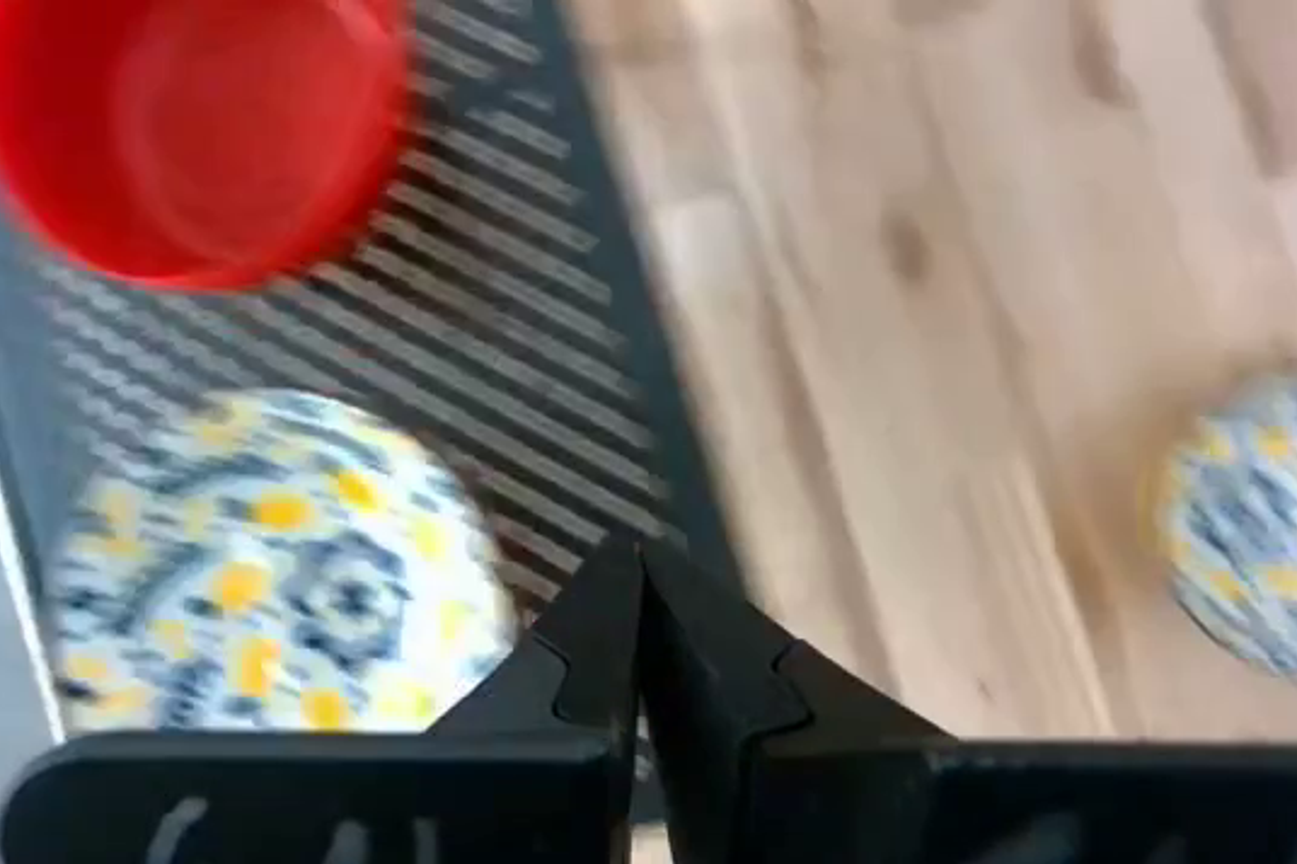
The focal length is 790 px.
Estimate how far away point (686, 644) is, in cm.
7.8
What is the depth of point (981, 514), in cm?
38.0
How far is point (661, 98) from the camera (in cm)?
39.8
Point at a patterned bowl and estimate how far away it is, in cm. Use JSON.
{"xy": [1252, 494], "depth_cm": 35.0}
